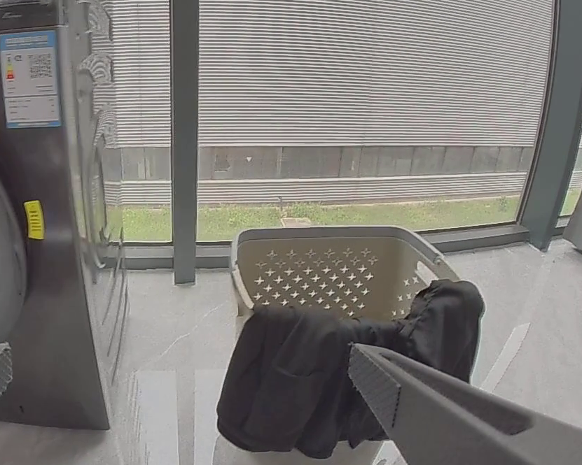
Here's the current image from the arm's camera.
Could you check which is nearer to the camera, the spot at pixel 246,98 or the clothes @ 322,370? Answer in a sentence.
Weighing the spot at pixel 246,98 against the clothes @ 322,370 for camera distance, the nearer is the clothes @ 322,370.

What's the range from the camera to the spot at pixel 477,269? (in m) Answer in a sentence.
The camera sees the spot at pixel 477,269 at a depth of 1.339 m.

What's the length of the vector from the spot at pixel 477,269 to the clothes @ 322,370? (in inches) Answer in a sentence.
Taking depth into account, the spot at pixel 477,269 and the clothes @ 322,370 are 41.6 in apart.

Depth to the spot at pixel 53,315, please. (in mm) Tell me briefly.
The spot at pixel 53,315 sits 441 mm from the camera.

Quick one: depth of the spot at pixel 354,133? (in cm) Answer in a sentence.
The spot at pixel 354,133 has a depth from the camera of 116.8 cm.

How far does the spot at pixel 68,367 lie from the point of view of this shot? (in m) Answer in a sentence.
The camera sees the spot at pixel 68,367 at a depth of 0.495 m.

